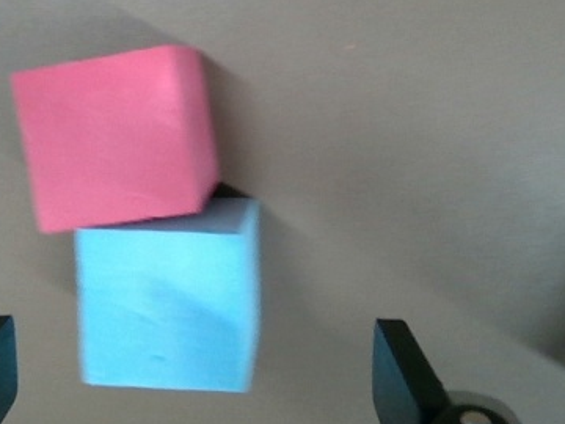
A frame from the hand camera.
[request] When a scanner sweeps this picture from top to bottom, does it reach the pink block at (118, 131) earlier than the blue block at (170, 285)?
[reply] yes
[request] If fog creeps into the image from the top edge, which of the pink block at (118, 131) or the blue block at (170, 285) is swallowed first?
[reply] the pink block
